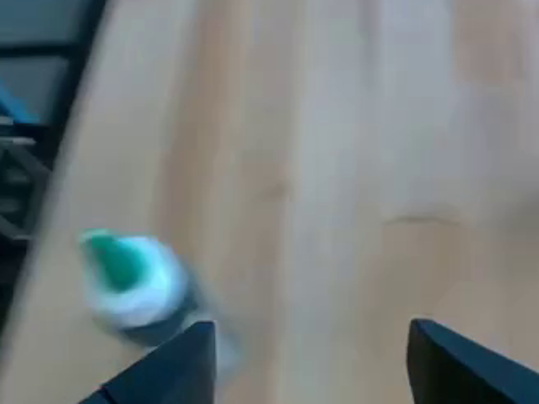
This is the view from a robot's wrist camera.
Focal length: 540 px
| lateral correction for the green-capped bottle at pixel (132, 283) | Left |
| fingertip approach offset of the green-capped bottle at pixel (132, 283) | 2.4 inches |
